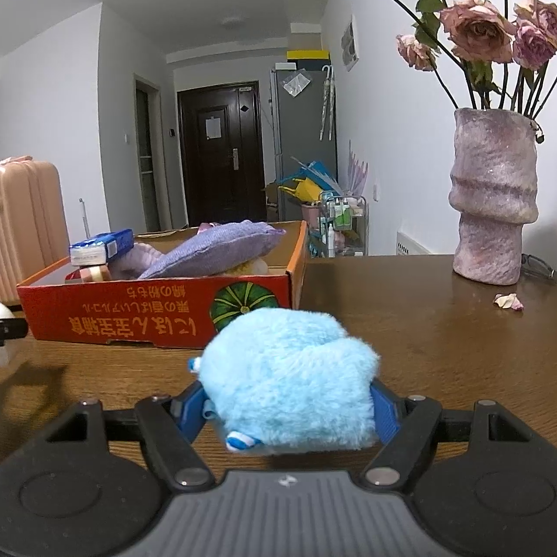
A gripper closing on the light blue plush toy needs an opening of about 7 cm.
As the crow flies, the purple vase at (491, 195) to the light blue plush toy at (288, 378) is 38 cm.
